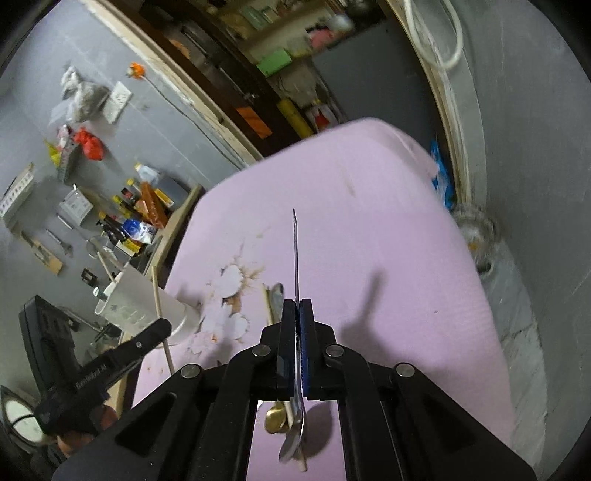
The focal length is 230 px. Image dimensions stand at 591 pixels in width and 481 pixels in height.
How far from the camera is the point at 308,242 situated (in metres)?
0.245

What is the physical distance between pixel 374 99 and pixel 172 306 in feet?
3.541

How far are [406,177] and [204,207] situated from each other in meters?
0.461

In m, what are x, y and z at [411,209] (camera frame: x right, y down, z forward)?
(0.109, -0.034, 0.187)

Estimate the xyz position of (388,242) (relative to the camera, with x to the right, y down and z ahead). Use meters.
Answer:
(0.081, -0.004, 0.181)

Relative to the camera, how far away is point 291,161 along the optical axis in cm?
39.5

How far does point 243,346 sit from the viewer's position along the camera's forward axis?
0.216 m

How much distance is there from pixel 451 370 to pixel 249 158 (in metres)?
0.798

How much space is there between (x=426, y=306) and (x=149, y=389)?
40.5 cm

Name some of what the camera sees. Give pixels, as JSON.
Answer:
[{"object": "metal spoon", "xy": [296, 255]}]

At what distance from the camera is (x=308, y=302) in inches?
4.59

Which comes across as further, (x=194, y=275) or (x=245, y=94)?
(x=245, y=94)

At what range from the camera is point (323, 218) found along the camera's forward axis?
0.253 metres

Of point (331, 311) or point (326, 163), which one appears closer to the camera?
point (331, 311)

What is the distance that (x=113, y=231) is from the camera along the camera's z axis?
77.8 cm

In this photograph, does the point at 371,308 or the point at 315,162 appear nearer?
the point at 371,308

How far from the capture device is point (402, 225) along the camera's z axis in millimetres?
182

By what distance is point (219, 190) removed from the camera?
1.715 feet
